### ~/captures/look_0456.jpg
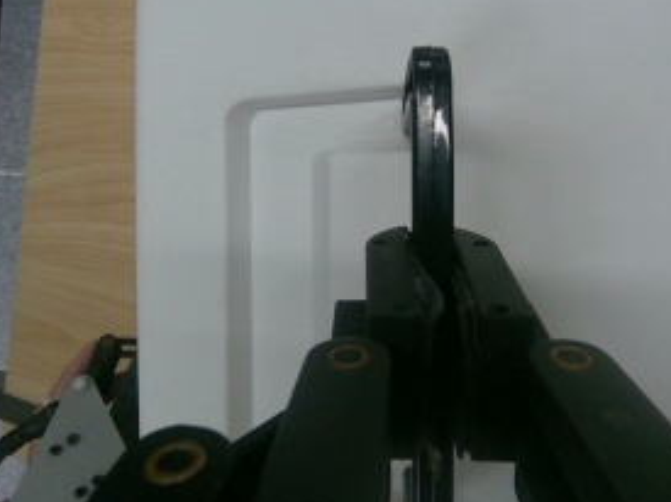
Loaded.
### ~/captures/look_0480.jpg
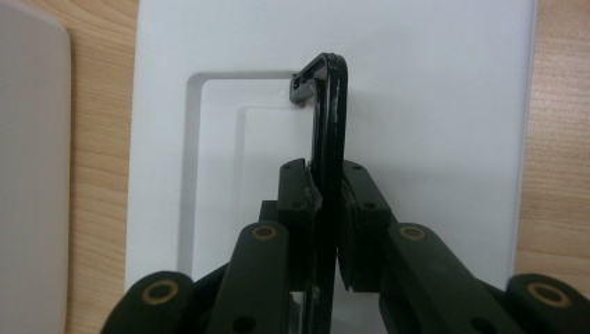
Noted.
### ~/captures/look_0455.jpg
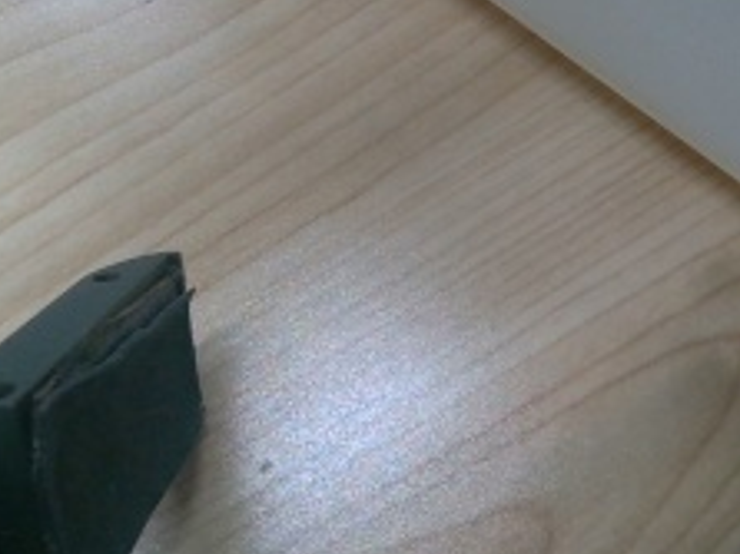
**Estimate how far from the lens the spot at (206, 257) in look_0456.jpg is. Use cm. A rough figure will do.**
15

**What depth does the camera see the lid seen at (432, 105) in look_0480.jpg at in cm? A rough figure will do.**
12

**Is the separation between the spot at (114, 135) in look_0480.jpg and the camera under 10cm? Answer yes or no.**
No

